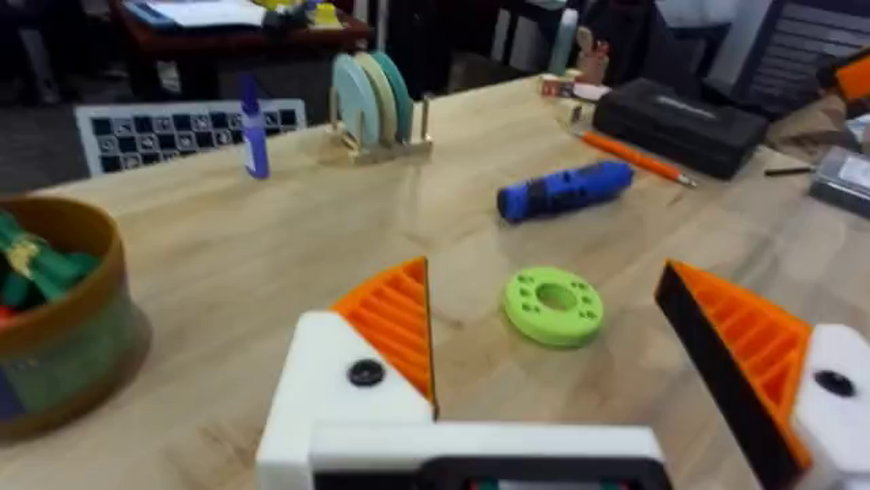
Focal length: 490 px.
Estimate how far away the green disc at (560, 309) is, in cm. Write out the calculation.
Physical span ≈ 8.6 cm
Edge pixels: (504, 291), (599, 323)
Span in the image = √((599 - 504)² + (323 - 291)²) = 100 px
Depth = focal length × physical span / span in the image = 490 × 8.6 / 100 = 42.1 cm
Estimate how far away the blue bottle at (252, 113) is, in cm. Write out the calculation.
Physical span ≈ 11.9 cm
Edge pixels: (248, 73), (259, 179)
Span in the image = √((259 - 248)² + (179 - 73)²) = 107 px
Depth = focal length × physical span / span in the image = 490 × 11.9 / 107 = 54.5 cm
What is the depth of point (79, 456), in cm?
30.8
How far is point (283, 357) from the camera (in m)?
0.386
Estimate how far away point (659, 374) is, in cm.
41.7
